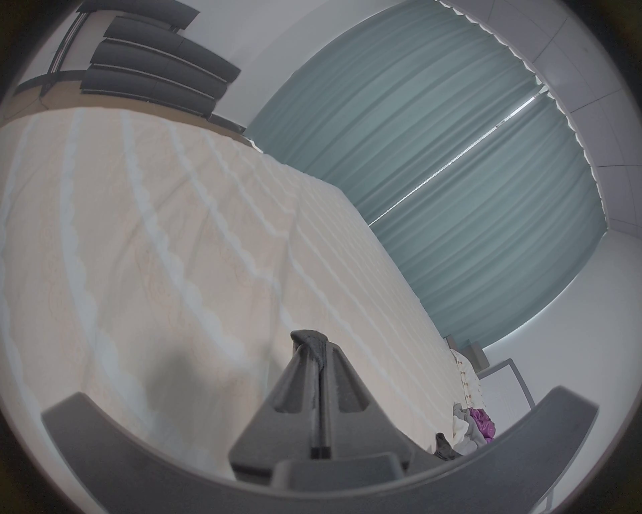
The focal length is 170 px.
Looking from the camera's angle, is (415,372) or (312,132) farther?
(312,132)

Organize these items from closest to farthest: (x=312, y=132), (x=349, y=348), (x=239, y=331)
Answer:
(x=239, y=331), (x=349, y=348), (x=312, y=132)

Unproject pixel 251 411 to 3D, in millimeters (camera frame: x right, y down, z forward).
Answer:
(-50, 111, 94)

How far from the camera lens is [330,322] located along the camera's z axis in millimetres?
229

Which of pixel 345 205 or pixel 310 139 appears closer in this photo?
pixel 345 205

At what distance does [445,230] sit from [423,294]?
56.0 centimetres

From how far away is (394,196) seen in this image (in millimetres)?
1236

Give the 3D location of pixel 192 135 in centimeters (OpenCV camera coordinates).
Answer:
(-22.2, -20.9, 21.6)

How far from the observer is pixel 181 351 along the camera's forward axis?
0.285ft

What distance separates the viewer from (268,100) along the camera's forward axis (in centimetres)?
140.0

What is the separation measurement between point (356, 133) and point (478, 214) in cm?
117.0

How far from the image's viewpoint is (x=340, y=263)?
37.6 centimetres

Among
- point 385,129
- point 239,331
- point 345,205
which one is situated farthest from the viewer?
point 385,129

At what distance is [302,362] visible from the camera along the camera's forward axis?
7.3 centimetres

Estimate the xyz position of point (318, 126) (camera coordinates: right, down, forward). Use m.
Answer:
(-0.021, -1.145, 1.312)

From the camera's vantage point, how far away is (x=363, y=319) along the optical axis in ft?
1.002

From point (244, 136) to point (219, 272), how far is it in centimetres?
217.0

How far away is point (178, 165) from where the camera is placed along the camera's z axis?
167mm

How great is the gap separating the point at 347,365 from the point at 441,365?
0.891m

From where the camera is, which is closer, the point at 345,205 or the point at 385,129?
the point at 345,205

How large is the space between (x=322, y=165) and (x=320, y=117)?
459mm

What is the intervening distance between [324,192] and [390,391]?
0.698 metres

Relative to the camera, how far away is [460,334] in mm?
1304
